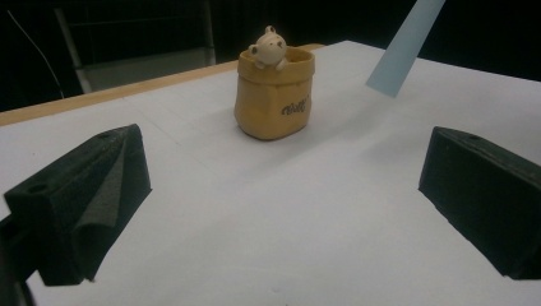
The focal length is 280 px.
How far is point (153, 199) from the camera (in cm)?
21.3
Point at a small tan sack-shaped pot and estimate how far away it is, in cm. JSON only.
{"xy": [273, 105], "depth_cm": 26.4}
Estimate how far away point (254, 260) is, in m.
0.172
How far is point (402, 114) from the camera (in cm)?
35.0
